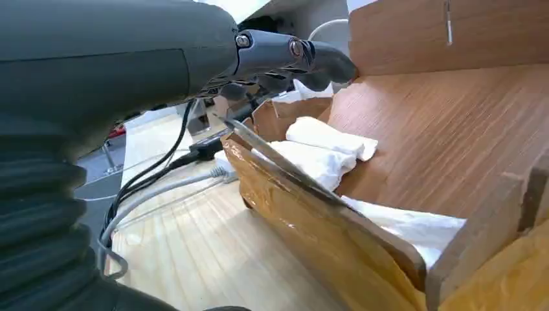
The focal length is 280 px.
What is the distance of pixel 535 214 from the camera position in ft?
0.22

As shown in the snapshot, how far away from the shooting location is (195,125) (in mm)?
654

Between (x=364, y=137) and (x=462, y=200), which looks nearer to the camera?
(x=462, y=200)

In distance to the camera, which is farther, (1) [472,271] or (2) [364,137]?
(2) [364,137]

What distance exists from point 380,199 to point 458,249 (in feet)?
0.28

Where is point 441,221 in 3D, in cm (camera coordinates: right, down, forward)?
(6.1, 2.3, 10.5)

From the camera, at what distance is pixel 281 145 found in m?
0.23

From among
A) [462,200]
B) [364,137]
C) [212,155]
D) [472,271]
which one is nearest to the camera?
[472,271]

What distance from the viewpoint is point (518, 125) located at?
12.8cm

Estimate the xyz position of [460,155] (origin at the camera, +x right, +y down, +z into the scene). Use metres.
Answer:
(0.088, -0.002, 0.136)

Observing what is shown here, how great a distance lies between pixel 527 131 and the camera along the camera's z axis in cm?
12.3

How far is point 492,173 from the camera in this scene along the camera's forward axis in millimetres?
119

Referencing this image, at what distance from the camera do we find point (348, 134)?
0.642ft

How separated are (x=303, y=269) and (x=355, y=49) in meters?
0.19

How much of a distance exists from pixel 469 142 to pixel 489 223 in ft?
0.30

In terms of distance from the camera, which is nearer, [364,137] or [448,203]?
[448,203]

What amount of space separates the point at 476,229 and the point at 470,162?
0.08m

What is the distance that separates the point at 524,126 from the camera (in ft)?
0.41

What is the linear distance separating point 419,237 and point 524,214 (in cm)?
4.4

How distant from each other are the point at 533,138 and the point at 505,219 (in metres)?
0.08

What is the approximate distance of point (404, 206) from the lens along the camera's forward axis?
0.441ft

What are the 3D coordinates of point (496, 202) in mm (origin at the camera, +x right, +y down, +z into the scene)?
(48, 9, 62)

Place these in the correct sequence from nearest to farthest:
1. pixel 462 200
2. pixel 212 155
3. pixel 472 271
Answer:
pixel 472 271
pixel 462 200
pixel 212 155
